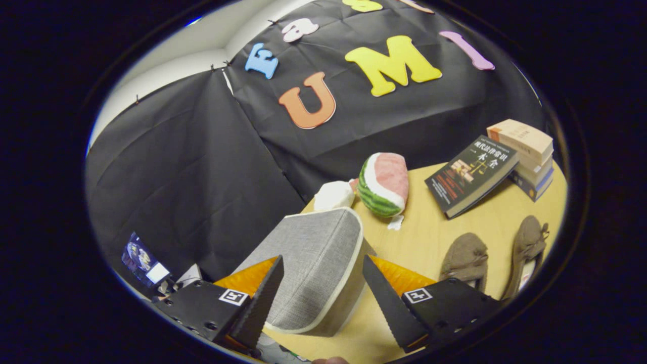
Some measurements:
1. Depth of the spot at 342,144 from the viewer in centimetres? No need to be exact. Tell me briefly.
Roughly 78 cm from the viewpoint.
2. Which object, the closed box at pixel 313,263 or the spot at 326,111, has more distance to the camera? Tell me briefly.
The more distant is the spot at 326,111.
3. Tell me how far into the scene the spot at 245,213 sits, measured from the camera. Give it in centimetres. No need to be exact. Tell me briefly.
It's 91 cm away.
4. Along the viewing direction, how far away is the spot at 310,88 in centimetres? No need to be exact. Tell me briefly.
It's roughly 69 cm from the lens.
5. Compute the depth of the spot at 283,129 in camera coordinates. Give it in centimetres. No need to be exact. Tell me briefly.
Approximately 88 cm.
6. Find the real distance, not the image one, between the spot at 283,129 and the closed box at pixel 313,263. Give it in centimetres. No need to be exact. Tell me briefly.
Straight line: 88 cm.
